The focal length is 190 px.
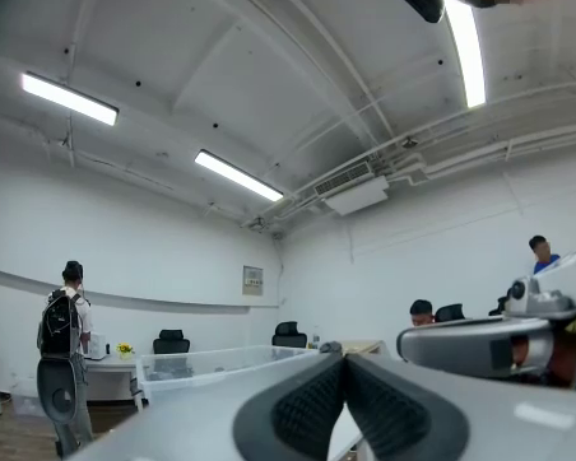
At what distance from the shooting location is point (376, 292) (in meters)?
2.589

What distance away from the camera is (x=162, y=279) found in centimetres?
272.4

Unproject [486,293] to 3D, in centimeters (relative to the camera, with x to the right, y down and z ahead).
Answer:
(244.0, 73.8, 149.4)

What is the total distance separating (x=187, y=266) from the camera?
3.044m

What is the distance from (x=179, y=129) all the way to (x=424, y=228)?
3.518m

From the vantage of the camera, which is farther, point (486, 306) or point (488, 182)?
point (488, 182)

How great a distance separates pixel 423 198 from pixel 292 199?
2240 millimetres

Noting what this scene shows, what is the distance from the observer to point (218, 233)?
11.859 ft

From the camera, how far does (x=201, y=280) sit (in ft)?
10.218

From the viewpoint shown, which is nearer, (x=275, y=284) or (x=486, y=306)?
(x=486, y=306)

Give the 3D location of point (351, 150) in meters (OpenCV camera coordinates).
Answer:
(0.894, -1.227, 2.718)

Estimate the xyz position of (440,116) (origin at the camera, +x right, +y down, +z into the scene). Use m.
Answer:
(2.026, -1.750, 2.022)

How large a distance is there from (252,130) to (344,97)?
1.217 metres

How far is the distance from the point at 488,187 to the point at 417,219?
47.88 inches

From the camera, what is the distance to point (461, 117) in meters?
1.797

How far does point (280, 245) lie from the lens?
4.449 meters

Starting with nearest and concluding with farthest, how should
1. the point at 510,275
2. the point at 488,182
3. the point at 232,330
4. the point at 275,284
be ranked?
1. the point at 510,275
2. the point at 488,182
3. the point at 232,330
4. the point at 275,284

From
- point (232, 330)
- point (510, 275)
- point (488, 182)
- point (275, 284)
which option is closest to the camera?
point (510, 275)

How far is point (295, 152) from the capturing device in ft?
8.031

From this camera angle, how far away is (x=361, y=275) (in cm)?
286.4

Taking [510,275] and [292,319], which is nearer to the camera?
[510,275]

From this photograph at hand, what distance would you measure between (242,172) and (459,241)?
2.995 metres

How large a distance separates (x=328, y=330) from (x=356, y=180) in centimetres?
247.4
